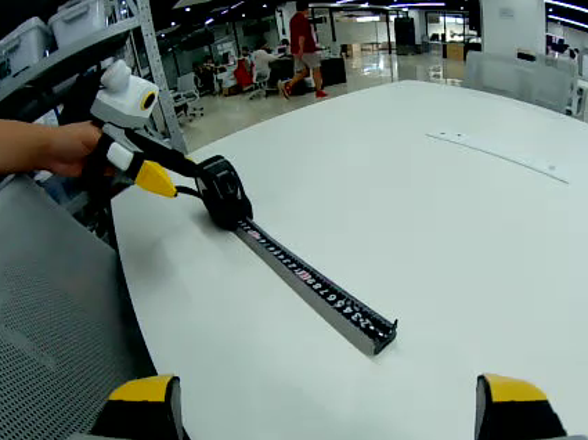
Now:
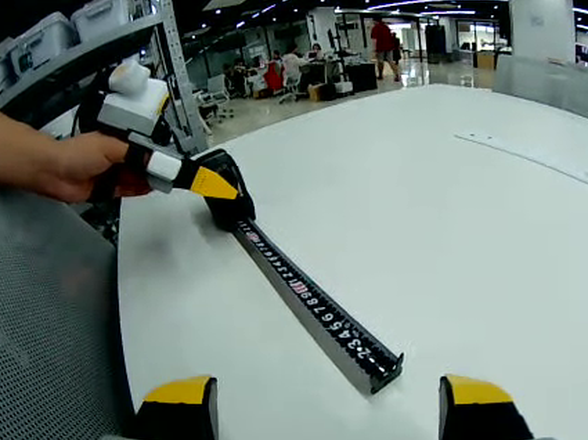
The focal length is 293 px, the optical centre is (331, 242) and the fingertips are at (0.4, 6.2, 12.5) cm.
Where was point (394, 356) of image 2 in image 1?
[390, 322]
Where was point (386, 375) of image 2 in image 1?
[384, 339]
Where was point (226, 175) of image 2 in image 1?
[226, 179]
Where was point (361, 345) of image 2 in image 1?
[361, 317]
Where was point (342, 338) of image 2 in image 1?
[346, 313]
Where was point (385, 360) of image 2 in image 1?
[382, 326]
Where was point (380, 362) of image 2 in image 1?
[379, 328]
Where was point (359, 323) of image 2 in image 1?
[358, 300]
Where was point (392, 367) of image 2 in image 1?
[388, 332]
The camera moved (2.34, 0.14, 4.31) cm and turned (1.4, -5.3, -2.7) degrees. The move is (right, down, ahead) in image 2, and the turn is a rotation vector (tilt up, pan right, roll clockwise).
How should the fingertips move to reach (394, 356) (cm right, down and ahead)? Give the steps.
Same point in image 1: (390, 322)
Lens distortion: small
Corrected for the turn = (390, 322) rotated by (-1.4, 5.3, 2.7) degrees = (415, 335)
Shift in x = 415 - 394 = 21 px
Pixels from centre = 415 - 331 = 84 px
Depth = (focal length * move right - pixels from centre * move ahead) / shift = (293 * 2.34 - 84 * 4.31) / 21 = (685.62 - 362.04) / 21 = 323.58 / 21 = 15.4 cm
Right of the camera: about 3.6 cm
Down from the camera: about 6.4 cm
Offset = (right, down, depth) - fingertips = (3.6, 6.4, 15.4) - (0.4, 6.2, 12.5) = (3.2, 0.2, 2.9) cm
Between the fingers? no
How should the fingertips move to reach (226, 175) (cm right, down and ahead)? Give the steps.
Same point in image 1: (226, 179)
Lens distortion: small
Corrected for the turn = (226, 179) rotated by (-1.4, 5.3, 2.7) degrees = (259, 184)
Shift in x = 259 - 226 = 33 px
Pixels from centre = 259 - 331 = -72 px
Depth = (focal length * move right - pixels from centre * move ahead) / shift = (293 * 2.34 - (-72) * 4.31) / 33 = (685.62 - (-310.32)) / 33 = 995.94 / 33 = 30.2 cm
Right of the camera: about -11.6 cm
Down from the camera: about -7.4 cm
Offset = (right, down, depth) - fingertips = (-11.6, -7.4, 30.2) - (0.4, 6.2, 12.5) = (-12.0, -13.6, 17.7) cm
Between the fingers? no
